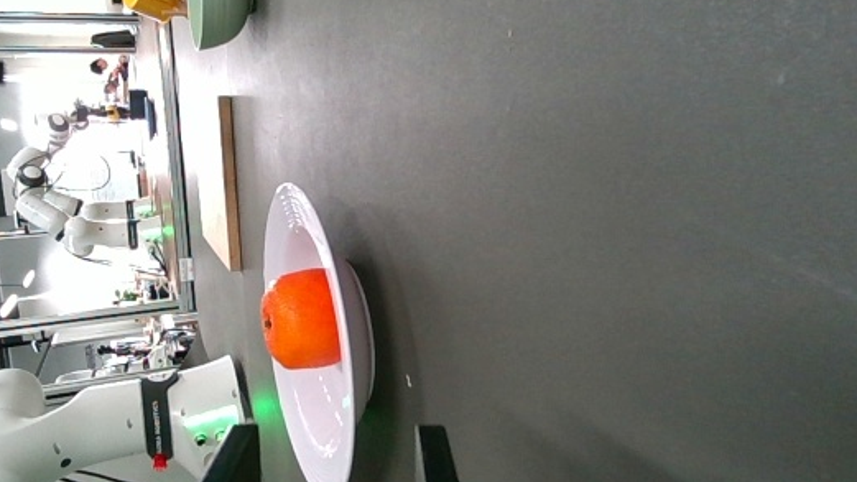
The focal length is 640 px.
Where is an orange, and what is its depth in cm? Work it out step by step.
Position in the image: (298, 315)
Edge pixels: (291, 273), (306, 367)
Apparent span = √((306 − 291)² + (367 − 273)²) = 95 px
True span ≈ 6.2 cm
Depth = focal length × true span / apparent span = 640 × 6.2 / 95 = 41.8 cm
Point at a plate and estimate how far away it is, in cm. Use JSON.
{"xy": [323, 398], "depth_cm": 47.9}
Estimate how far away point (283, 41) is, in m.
0.557
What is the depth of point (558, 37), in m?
0.213
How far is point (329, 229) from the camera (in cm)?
47.5
